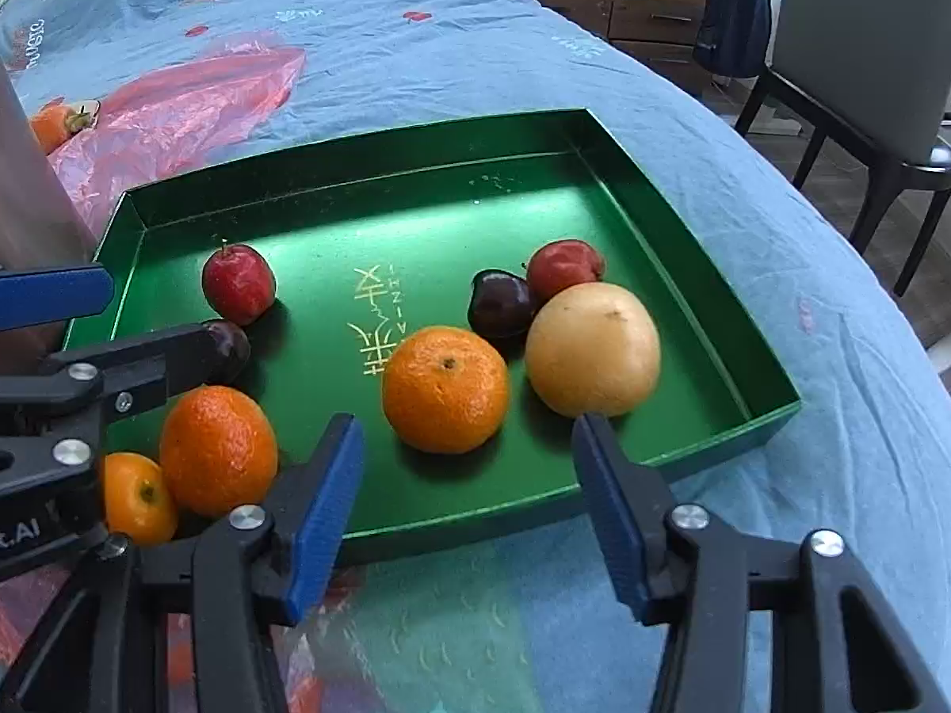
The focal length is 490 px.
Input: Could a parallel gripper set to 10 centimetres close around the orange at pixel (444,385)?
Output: Yep.
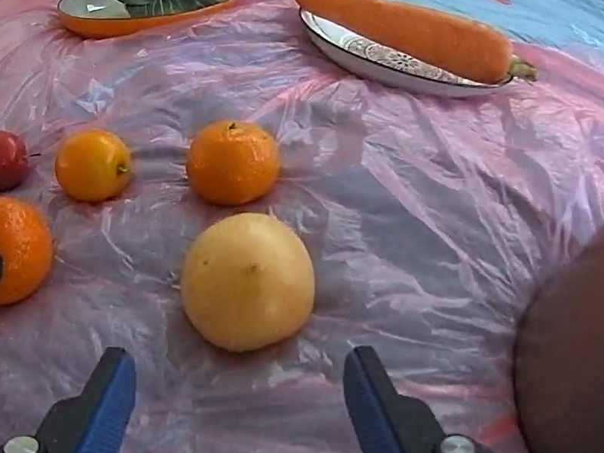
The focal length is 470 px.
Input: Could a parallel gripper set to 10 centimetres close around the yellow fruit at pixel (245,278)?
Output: Yep.
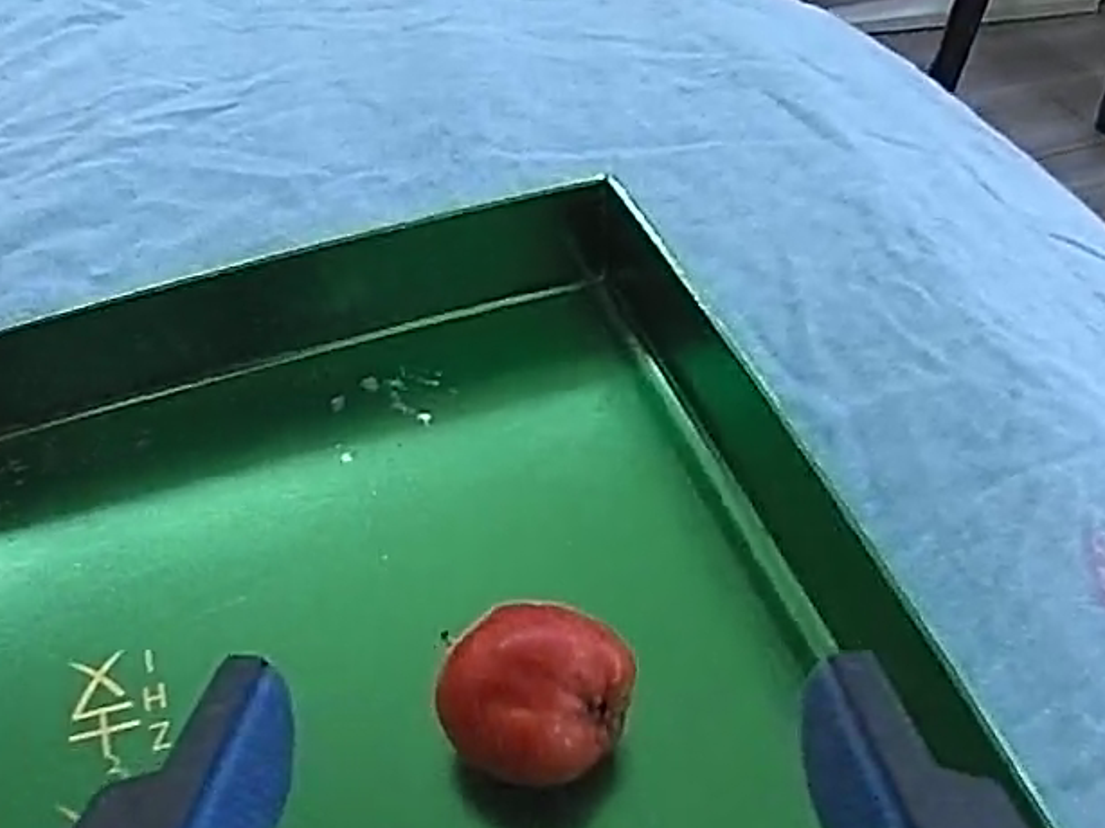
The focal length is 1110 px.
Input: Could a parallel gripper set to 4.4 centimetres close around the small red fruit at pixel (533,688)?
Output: Yep.
